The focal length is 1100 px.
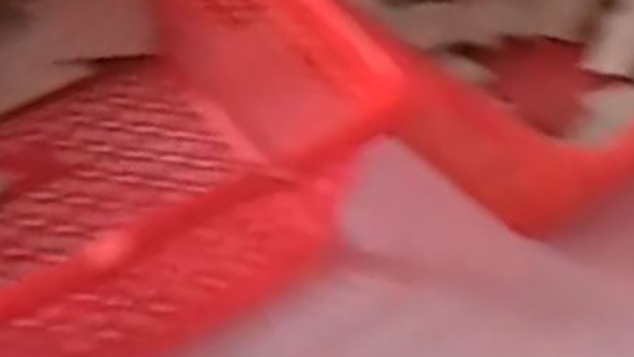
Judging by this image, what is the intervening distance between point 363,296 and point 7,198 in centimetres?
26.7

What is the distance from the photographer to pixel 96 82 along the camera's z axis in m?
0.87

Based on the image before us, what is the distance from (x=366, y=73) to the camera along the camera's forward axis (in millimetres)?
689

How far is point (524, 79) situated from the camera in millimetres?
894

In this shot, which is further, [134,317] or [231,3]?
[231,3]

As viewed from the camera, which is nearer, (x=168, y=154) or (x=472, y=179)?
(x=472, y=179)

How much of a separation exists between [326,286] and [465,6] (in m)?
0.29

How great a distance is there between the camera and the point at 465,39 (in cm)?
90.4

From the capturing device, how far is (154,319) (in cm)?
74.0

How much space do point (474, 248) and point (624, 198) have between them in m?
0.15

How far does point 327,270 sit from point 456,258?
89 millimetres

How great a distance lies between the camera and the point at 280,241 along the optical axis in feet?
2.42

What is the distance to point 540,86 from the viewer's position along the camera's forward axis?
35.03 inches

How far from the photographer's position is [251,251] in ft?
2.42

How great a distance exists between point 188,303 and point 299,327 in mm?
76

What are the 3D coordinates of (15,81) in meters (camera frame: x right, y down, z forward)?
(-0.234, -0.075, 0.842)

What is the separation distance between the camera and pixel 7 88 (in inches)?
33.13

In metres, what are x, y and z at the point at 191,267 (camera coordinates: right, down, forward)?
(-0.083, 0.059, 0.733)

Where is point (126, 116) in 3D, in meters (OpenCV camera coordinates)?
(-0.150, -0.049, 0.863)

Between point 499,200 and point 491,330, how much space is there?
0.287ft

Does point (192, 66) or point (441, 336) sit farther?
point (192, 66)
